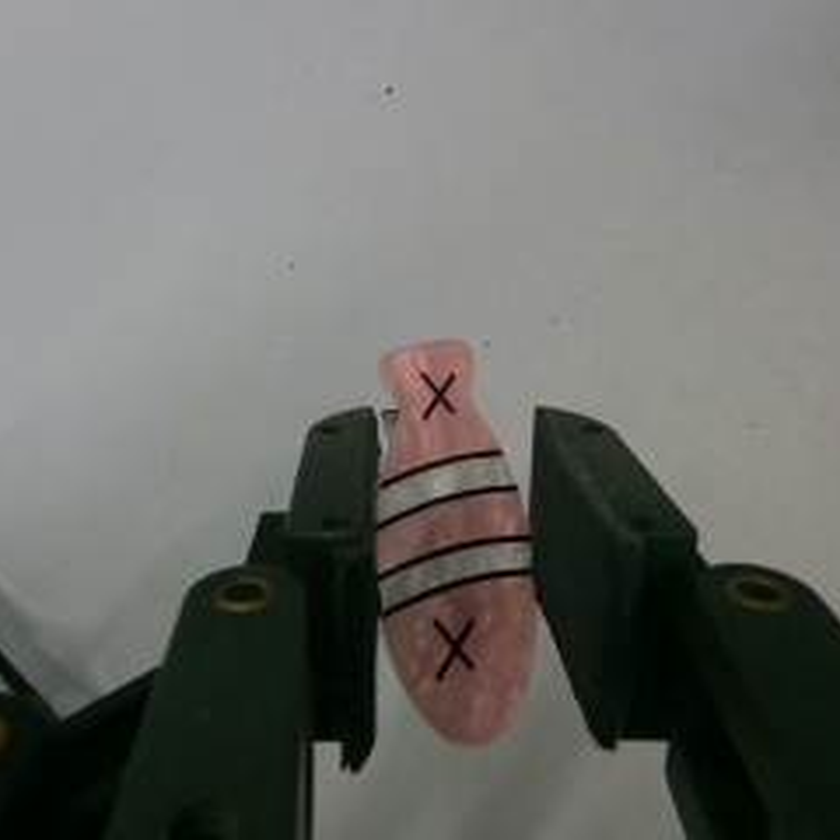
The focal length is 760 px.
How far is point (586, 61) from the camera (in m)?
0.244
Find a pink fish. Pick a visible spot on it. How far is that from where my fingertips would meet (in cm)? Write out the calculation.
Where the fingertips would meet: pixel (457, 470), depth ≈ 11.4 cm
Pink fish: pixel (449, 516), depth ≈ 9.0 cm
Forward = object depth − fingertip depth = 9.0 − 11.4 = -2.4 cm
Right of the fingertips ≈ -0.3 cm
Down from the fingertips ≈ 0.4 cm
Total distance = √(forward² + right² + down²) = √((-2.4)² + (-0.3)² + 0.4²) = 2.5 cm
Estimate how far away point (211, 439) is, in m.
0.176
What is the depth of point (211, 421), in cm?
17.9
